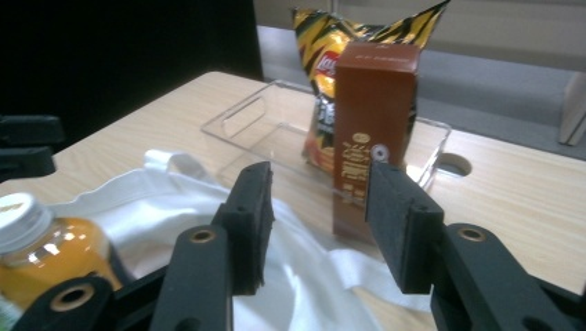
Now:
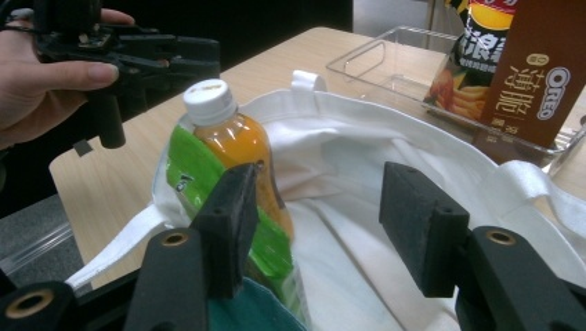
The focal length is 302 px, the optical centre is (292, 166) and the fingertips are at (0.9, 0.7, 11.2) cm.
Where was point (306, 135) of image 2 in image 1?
[164, 219]
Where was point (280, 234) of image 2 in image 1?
out of view
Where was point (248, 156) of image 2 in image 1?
[76, 269]
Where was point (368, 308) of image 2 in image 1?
out of view
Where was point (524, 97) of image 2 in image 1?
[360, 167]
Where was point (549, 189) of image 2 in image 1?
[361, 279]
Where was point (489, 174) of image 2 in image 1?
[322, 258]
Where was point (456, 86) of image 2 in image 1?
[319, 146]
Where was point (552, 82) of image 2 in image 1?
[376, 155]
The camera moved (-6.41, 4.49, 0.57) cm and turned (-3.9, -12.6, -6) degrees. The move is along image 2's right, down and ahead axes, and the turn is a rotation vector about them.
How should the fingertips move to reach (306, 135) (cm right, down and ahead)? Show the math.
Same point in image 1: (164, 219)
Lens distortion: small
Without the rotation = (164, 219) rotated by (3.9, 12.6, 6) degrees = (234, 186)
Disparity in x = 234 - 306 = -72 px
Pixels from centre = 234 - 292 = -58 px
Depth = (focal length × move right - pixels from centre × move ahead) / disparity = (302 × (-6.41) - (-58) × 0.57) / (-72) = (-1935.82 - (-33.06)) / (-72) = -1902.76 / (-72) = 26.4 cm
Right of the camera = (x - centre x) × depth / focal length = (306 - 292) × 26.4 / 302 = 1.2 cm
Down from the camera = (y - centre y) × depth / focal length = (135 - 166) × 26.4 / 302 = -2.7 cm
Offset = (right, down, depth) - fingertips = (1.2, -2.7, 26.4) - (0.9, 0.7, 11.2) = (0.3, -3.4, 15.2) cm
Would closing now pinch that exact spot? no
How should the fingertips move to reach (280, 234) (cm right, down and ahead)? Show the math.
Same point in image 1: out of view, so can't triangulate
Depth by eye ≈ 11.7 cm
Right of the camera = (x - centre x) × depth / focal length = (280 - 292) × 11.7 / 302 = -0.5 cm
Down from the camera = (y - centre y) × depth / focal length = (234 - 166) × 11.7 / 302 = 2.6 cm
Offset = (right, down, depth) - fingertips = (-0.5, 2.6, 11.7) - (0.9, 0.7, 11.2) = (-1.4, 1.9, 0.5) cm
Would closing now pinch that exact spot? no
